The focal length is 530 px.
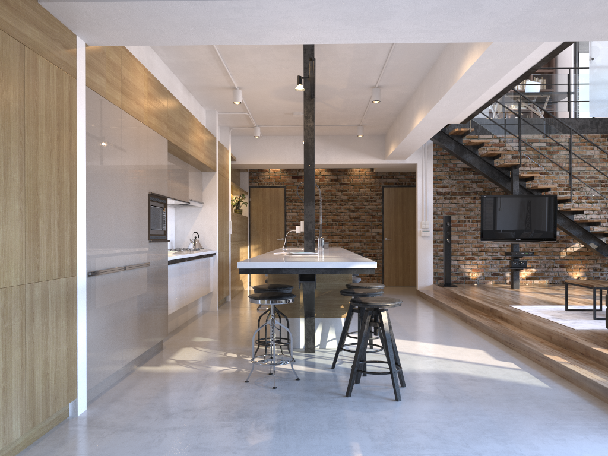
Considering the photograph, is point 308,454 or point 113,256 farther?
point 113,256

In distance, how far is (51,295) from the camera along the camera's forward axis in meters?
2.80

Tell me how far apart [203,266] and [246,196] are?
437cm

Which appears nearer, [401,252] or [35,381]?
[35,381]

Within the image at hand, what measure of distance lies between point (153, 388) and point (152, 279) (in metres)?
1.15

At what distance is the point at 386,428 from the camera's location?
9.52ft

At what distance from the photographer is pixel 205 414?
314 cm

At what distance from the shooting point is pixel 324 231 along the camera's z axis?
440 inches

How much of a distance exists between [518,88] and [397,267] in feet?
13.6

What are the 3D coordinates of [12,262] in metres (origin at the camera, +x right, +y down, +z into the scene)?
(-1.35, 0.12, 2.45)

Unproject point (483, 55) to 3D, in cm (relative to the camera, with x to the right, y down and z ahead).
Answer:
(136, -136, 398)

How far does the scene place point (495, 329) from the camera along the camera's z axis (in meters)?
5.40

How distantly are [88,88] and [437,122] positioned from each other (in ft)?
14.0

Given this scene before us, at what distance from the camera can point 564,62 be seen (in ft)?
39.9

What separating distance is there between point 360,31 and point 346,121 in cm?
525

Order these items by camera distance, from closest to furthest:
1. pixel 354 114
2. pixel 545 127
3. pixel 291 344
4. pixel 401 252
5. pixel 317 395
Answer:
1. pixel 317 395
2. pixel 291 344
3. pixel 354 114
4. pixel 545 127
5. pixel 401 252

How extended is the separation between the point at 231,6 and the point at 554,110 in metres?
8.37

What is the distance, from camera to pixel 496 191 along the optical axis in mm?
9361

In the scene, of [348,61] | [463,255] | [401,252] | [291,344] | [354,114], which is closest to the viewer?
[291,344]

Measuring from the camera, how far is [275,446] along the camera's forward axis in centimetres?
265

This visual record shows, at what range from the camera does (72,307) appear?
3.04 m

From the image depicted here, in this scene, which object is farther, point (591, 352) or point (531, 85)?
point (531, 85)

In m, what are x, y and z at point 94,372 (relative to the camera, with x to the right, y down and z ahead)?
(-1.33, 0.87, 3.34)
